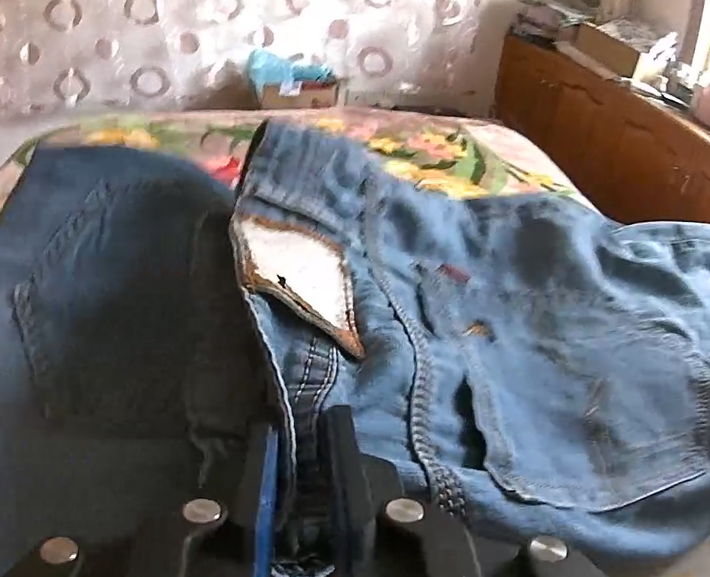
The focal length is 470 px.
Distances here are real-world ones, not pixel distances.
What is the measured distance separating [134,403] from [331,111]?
4.151 feet

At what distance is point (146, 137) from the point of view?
3.428 feet

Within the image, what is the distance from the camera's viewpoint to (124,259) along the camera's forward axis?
0.669ft

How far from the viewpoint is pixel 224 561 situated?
0.211 feet

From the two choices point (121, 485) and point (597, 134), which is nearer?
point (121, 485)

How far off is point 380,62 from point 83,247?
1900 millimetres

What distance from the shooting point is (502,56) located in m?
1.97

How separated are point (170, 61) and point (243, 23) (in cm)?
32.6

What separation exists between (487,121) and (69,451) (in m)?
2.30

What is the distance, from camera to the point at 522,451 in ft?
0.58

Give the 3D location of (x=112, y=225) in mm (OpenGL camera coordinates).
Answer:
(-121, 33, -212)

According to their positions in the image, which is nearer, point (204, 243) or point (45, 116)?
point (204, 243)

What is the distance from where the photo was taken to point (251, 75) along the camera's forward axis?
169.5 centimetres

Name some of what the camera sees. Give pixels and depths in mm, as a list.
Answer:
- wooden cabinet [649,153]: 1325 mm
- jeans [535,328]: 244 mm

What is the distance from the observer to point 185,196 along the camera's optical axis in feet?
0.77

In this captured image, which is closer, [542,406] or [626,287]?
[542,406]

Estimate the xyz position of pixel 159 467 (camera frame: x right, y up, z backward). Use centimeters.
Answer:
(-6.8, -6.3, -14.6)

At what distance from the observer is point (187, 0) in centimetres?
145.5
